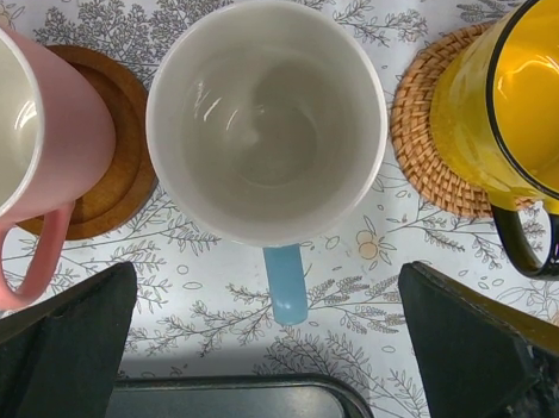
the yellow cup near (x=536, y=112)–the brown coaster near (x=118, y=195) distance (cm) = 23
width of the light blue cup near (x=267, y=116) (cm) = 8
